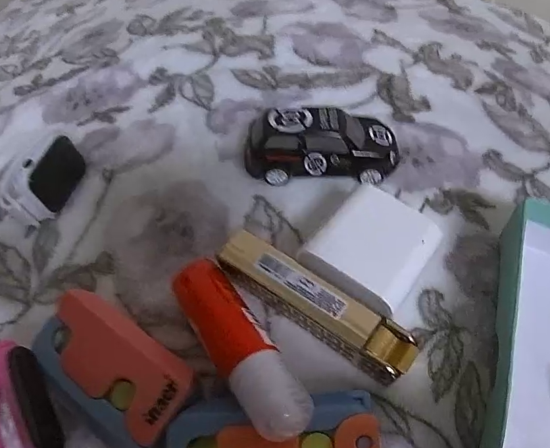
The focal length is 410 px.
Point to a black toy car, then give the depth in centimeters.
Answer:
[321,143], 17.9 centimeters

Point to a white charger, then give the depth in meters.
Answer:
(370, 246), 0.142 meters

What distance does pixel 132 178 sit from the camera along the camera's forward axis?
0.20 metres

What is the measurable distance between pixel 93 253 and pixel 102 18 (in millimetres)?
296

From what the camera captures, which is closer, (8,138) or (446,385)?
(446,385)

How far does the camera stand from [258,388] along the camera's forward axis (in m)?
0.11

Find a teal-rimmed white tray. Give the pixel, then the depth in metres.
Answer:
(512, 298), 0.125 metres

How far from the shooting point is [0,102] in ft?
0.94

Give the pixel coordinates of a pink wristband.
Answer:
(8, 423)

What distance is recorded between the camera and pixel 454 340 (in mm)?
145

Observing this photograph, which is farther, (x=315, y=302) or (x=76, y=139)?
(x=76, y=139)

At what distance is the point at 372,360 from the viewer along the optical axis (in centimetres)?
12.8

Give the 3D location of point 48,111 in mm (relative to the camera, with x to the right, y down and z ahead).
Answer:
(-155, -90, 249)

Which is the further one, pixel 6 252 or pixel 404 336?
pixel 6 252

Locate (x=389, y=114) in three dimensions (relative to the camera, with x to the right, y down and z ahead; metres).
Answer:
(0.063, -0.064, 0.219)

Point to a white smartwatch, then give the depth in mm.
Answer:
[46, 182], 185 mm

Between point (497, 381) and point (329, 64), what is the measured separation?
20.4 centimetres

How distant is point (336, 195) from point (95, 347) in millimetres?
122

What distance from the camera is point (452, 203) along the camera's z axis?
0.18 metres

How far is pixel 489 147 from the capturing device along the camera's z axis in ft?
0.67

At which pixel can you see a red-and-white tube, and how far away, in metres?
(235,346), 0.118 metres

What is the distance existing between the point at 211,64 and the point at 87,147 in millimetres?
96

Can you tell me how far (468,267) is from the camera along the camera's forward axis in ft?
0.54
